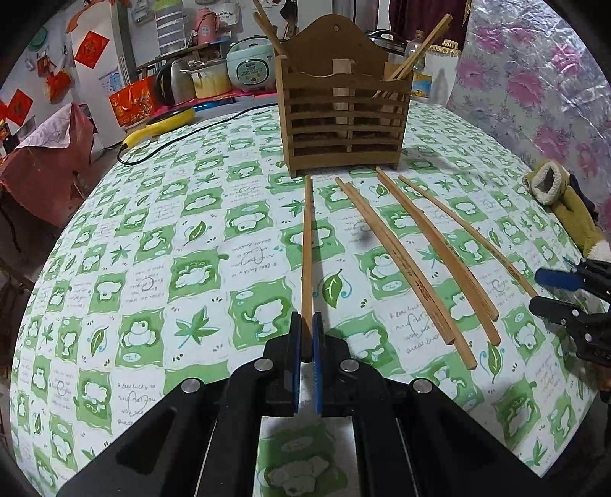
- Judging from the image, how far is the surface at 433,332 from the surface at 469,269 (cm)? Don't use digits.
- seven centimetres
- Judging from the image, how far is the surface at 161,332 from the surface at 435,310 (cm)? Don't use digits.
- nineteen centimetres
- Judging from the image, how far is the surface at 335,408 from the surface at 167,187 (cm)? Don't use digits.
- thirty centimetres
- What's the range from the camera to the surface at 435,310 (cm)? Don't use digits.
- fourteen centimetres
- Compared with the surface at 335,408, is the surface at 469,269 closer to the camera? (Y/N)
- N
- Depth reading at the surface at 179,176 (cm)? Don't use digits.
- twenty-seven centimetres
